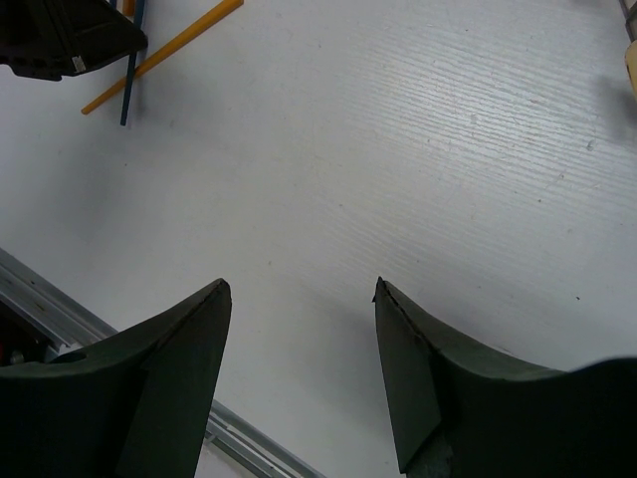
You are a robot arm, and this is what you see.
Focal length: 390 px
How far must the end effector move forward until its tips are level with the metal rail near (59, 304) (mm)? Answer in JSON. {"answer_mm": 122}
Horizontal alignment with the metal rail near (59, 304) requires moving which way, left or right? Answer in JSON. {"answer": "left"}
